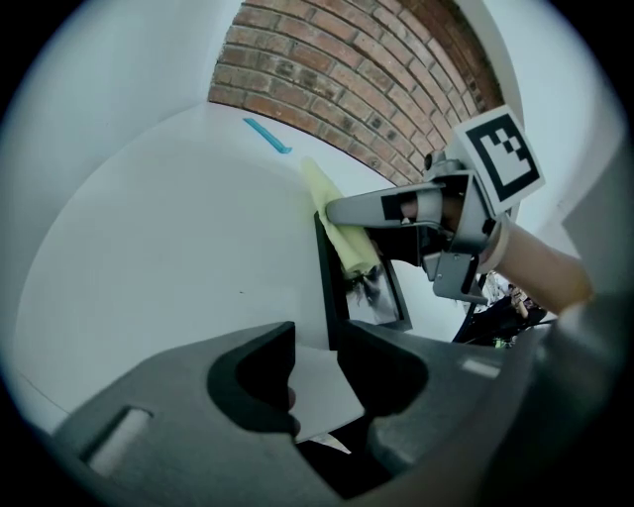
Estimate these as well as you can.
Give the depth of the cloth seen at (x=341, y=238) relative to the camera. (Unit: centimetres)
15.9 cm from the camera.
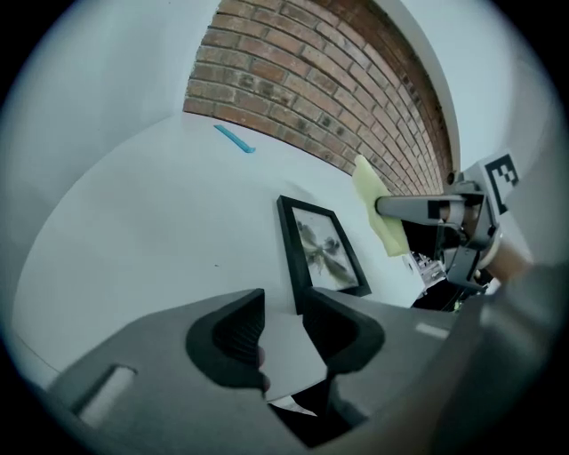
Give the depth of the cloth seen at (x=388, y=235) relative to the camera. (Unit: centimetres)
14.7 cm from the camera.
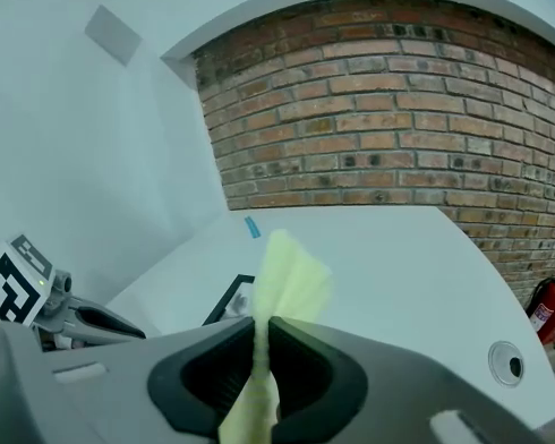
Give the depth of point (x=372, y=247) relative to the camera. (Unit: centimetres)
33.5 cm from the camera.
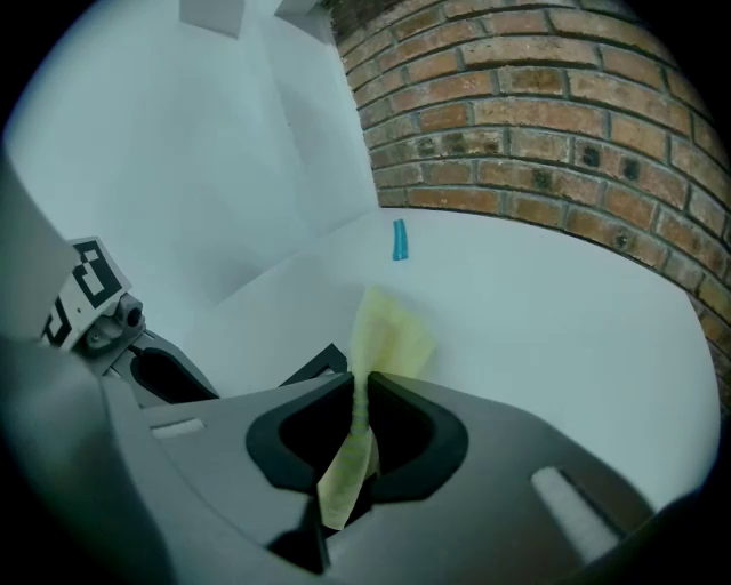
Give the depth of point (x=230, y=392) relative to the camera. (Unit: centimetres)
14.2 cm from the camera.
